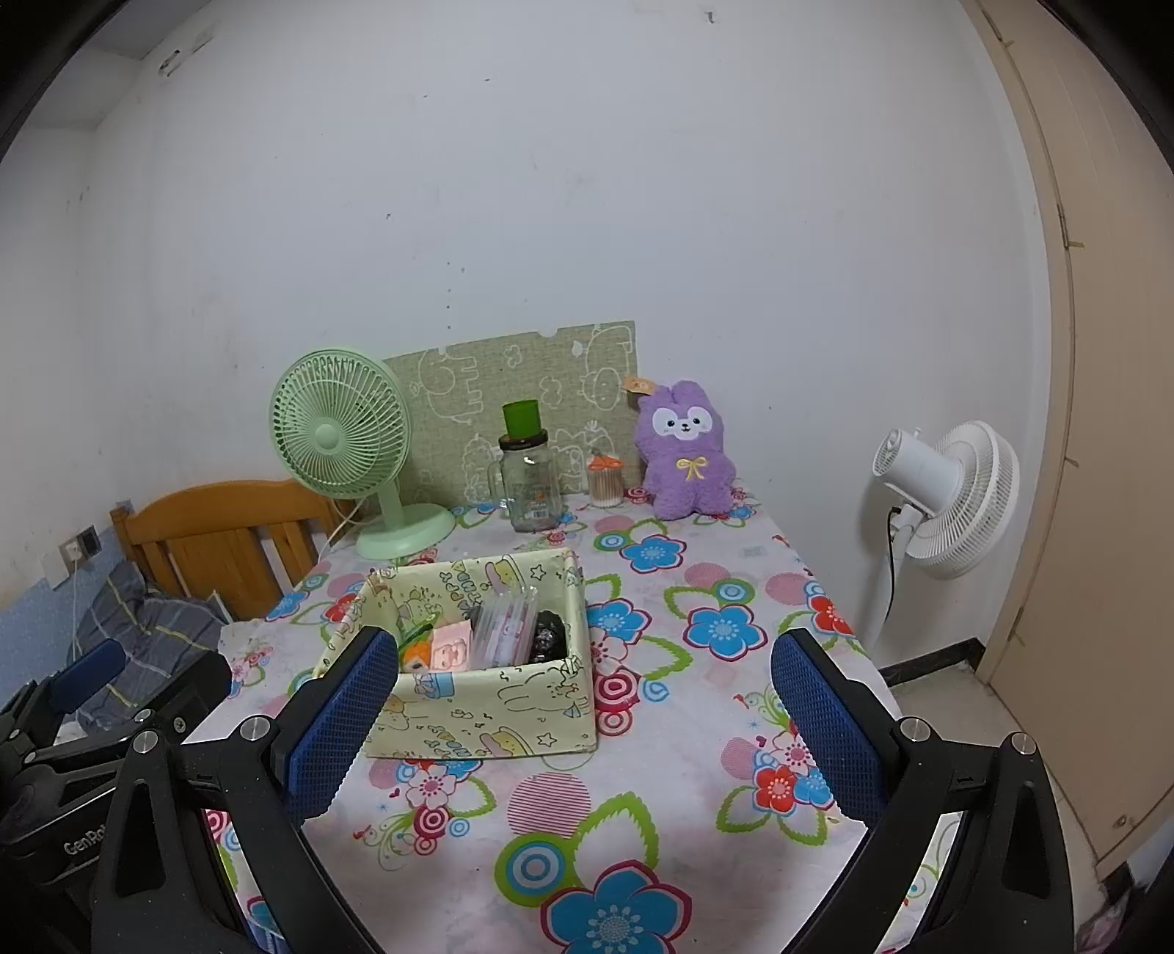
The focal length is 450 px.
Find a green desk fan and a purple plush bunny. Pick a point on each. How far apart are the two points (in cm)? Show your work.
Green desk fan: pixel (340, 422), depth ≈ 51.3 cm
Purple plush bunny: pixel (679, 428), depth ≈ 64.4 cm
Difference across the image ≈ 45.1 cm
Depth difference = 64.4 - 51.3 = 13.1 cm
Distance = √(difference across the image² + depth difference²) = √(45.1² + 13.1²) = 47.0 cm
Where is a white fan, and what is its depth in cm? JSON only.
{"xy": [960, 485], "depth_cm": 55.2}
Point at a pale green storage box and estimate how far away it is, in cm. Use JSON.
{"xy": [519, 710], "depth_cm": 27.3}
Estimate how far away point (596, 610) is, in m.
0.47
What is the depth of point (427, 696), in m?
0.26
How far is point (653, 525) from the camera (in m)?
0.63
